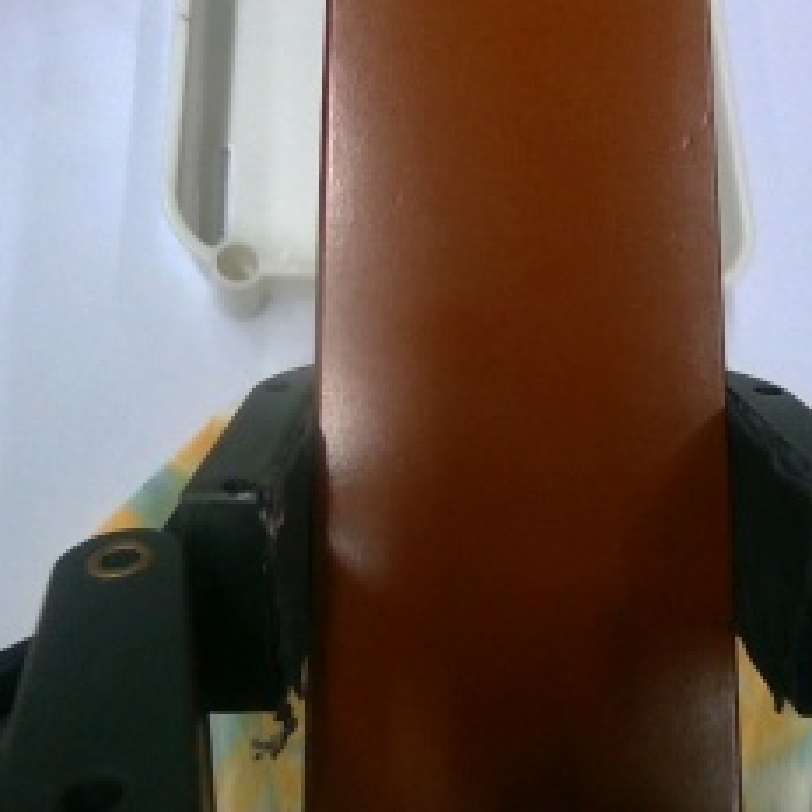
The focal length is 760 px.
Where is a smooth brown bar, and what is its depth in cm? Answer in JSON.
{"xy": [523, 673], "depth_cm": 7.4}
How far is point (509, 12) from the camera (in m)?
0.082
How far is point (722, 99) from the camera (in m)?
0.292
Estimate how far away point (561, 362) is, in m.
0.078
